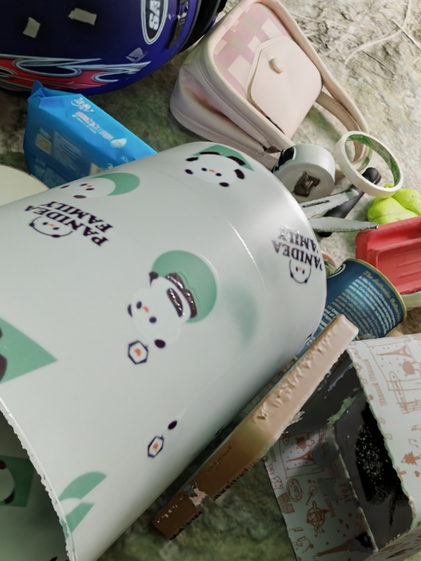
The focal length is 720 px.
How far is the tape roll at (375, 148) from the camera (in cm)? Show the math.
Edges: (344, 133), (393, 195)
Physical size ≈ 8.7 cm
Apparent size = √((393 - 344)² + (195 - 133)²) = 79 px
Depth = focal length · physical size / apparent size = 720 · 8.7 / 79 = 79.3 cm
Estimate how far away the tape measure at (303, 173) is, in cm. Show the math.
Edges: (272, 172), (335, 172)
Physical size ≈ 6.7 cm
Apparent size = 335 - 272 = 63 px
Depth = focal length · physical size / apparent size = 720 · 6.7 / 63 = 76.6 cm
